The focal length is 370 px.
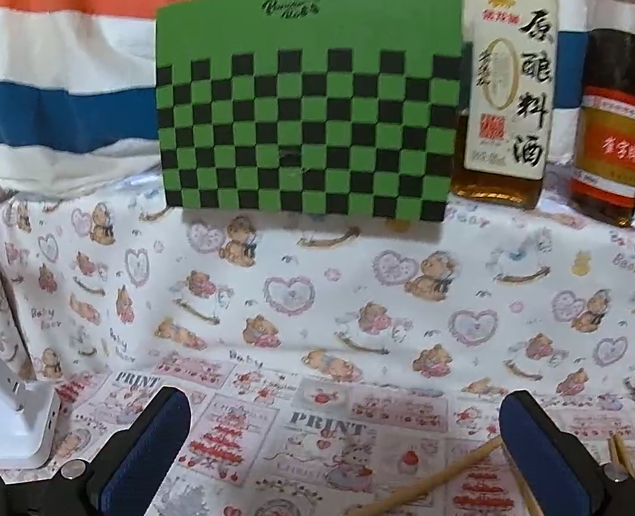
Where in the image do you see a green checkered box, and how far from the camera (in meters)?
[308,112], 0.183 meters

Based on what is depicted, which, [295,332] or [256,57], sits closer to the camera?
[256,57]

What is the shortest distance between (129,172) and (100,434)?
0.731 feet

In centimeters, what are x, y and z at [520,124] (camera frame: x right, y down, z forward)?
(13.1, -9.0, 20.5)

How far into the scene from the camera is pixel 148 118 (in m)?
0.274

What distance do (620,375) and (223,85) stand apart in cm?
37.3

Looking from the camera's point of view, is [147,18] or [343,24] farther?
[147,18]

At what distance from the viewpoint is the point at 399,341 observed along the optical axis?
0.834 ft

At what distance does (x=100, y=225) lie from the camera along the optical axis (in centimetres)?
26.8

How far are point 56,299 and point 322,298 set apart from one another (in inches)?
11.68

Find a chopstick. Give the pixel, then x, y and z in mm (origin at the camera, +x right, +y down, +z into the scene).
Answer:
(368, 508), at (27, 141, 172)

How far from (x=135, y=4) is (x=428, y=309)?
1.086 ft

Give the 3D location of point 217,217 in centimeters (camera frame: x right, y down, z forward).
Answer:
(-6.8, -2.8, 24.3)

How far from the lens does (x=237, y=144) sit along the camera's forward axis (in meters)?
0.198

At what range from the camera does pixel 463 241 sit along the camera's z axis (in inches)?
8.53

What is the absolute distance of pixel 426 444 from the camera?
21.8cm

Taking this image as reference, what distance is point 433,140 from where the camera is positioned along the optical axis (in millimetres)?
176

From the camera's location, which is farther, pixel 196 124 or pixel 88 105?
pixel 88 105

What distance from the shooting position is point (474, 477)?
0.613 ft
